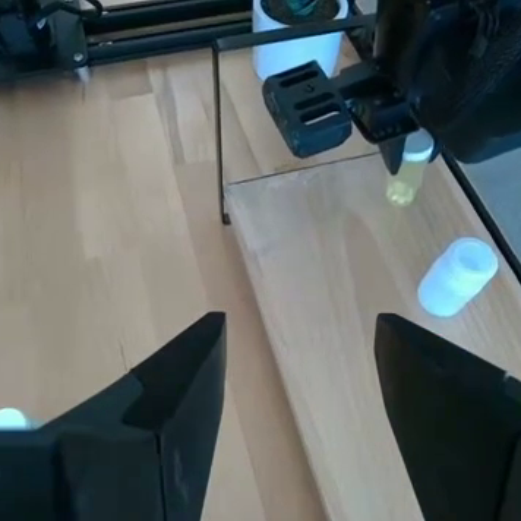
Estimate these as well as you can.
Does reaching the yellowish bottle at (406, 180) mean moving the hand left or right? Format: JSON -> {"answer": "right"}
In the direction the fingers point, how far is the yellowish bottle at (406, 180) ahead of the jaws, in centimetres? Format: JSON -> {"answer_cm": 25.5}
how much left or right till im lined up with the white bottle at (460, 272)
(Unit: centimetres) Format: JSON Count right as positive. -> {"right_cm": 12.1}
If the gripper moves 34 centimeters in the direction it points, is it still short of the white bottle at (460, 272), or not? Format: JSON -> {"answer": false}
